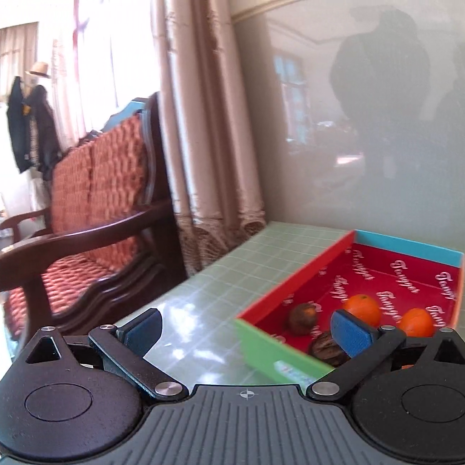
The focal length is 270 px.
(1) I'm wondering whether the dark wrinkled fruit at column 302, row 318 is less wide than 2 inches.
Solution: Yes.
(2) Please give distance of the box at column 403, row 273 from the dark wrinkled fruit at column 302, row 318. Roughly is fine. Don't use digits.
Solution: Seven inches.
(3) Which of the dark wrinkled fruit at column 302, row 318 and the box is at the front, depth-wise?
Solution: The dark wrinkled fruit.
